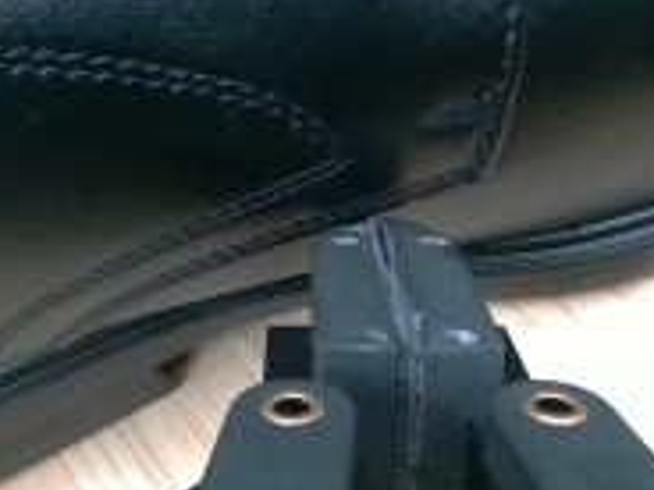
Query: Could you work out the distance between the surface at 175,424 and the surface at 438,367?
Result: ~8.7 centimeters
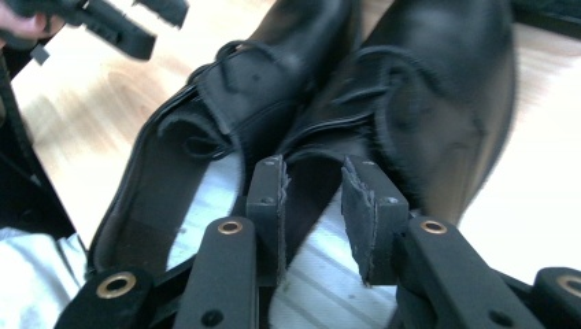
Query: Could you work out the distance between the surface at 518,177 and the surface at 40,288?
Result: ~36.3 centimeters
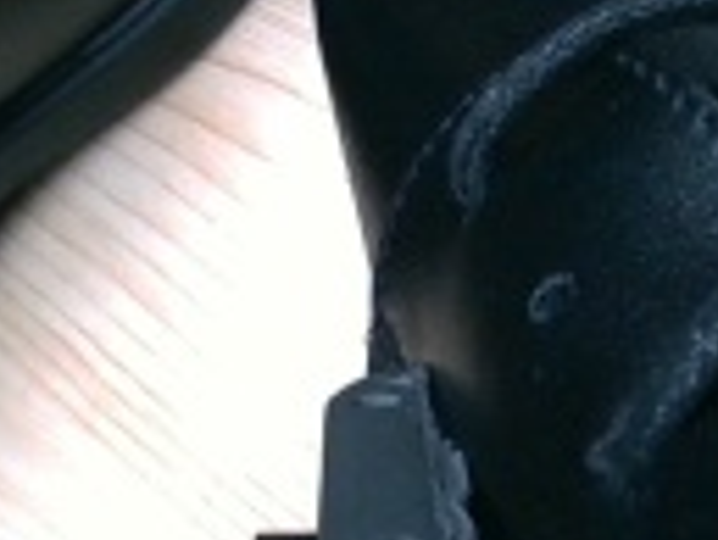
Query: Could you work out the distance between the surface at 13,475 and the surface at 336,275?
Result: ~7.7 centimeters
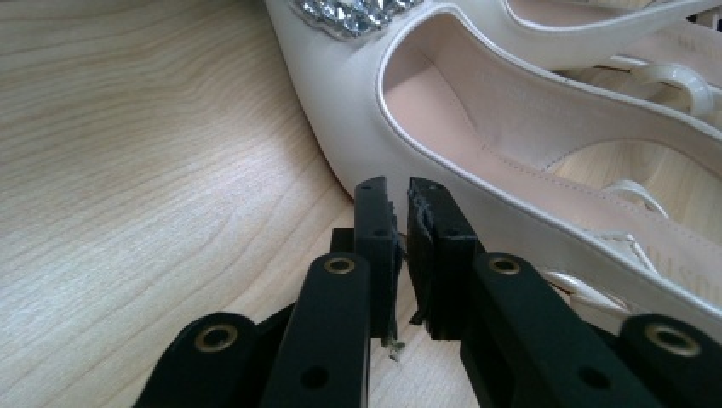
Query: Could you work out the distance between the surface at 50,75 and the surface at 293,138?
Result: ~7.7 centimeters
